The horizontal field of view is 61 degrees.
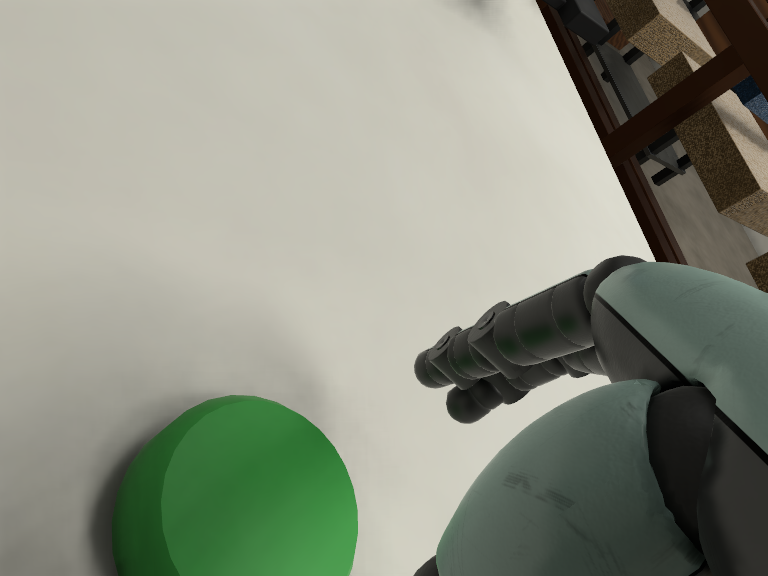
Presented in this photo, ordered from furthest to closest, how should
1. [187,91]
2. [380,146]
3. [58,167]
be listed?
[380,146] > [187,91] > [58,167]

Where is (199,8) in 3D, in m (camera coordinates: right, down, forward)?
(-0.078, -0.118, 0.276)

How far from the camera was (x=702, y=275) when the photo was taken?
0.315 feet

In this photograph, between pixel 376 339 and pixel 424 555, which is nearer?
pixel 424 555

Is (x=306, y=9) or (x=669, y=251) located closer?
(x=306, y=9)

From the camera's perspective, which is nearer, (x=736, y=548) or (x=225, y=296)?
(x=736, y=548)

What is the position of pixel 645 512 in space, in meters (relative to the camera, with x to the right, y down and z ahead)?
(0.028, 0.024, 0.070)

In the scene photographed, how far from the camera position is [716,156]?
1.358 m

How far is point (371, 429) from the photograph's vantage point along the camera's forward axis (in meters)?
0.225

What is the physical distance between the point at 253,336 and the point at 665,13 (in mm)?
1650

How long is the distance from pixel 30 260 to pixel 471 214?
217 millimetres

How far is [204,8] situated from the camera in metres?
0.278

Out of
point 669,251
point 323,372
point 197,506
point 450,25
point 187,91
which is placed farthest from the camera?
point 669,251

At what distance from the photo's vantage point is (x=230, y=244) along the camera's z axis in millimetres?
224

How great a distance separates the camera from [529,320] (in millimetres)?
135

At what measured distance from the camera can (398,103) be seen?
1.132 feet

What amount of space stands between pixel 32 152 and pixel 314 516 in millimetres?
134

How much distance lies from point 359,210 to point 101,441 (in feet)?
0.486

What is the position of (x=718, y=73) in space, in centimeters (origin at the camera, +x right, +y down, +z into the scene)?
(62.7, -40.2, 122.1)

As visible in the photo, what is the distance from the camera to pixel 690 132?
1.408 meters

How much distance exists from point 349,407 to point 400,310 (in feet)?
0.183

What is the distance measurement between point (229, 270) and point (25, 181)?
0.213 feet

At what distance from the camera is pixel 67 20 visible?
226 mm
